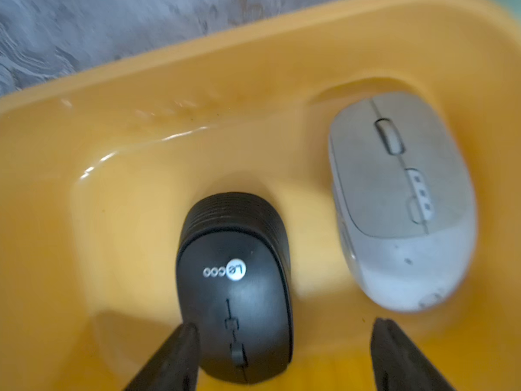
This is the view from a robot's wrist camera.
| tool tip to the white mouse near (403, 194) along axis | 0.04 meters. |
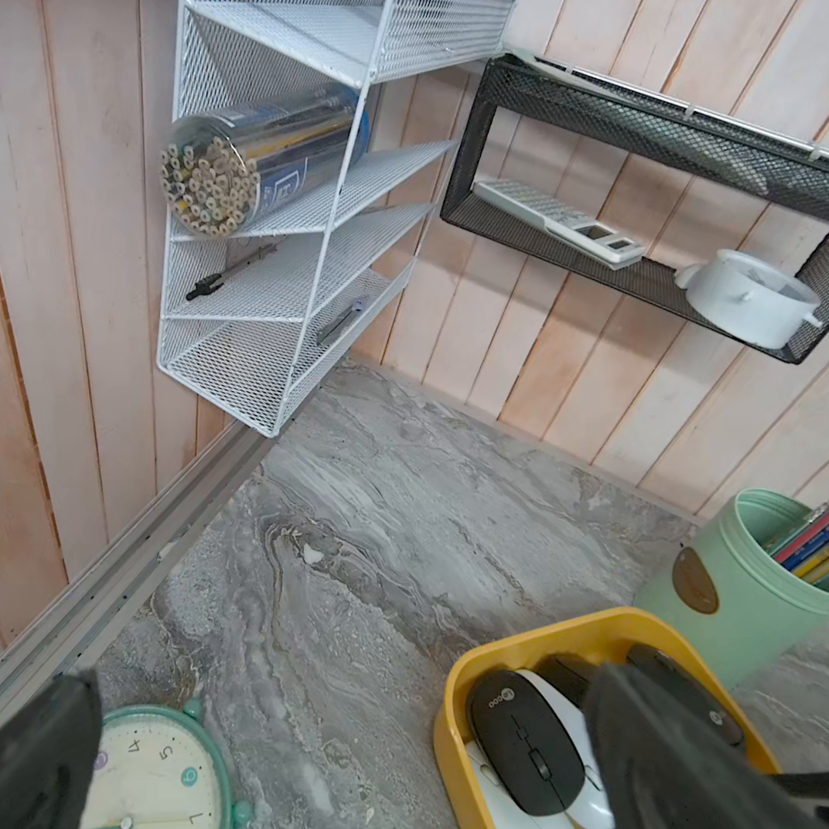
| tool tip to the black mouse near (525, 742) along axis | 0.15 meters. |
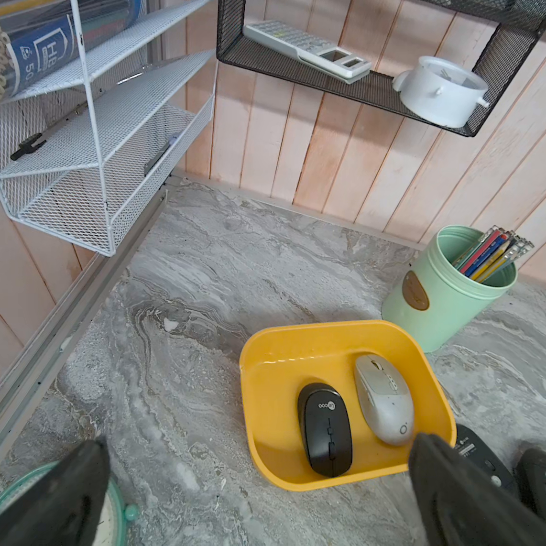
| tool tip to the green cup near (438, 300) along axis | 0.28 meters. |
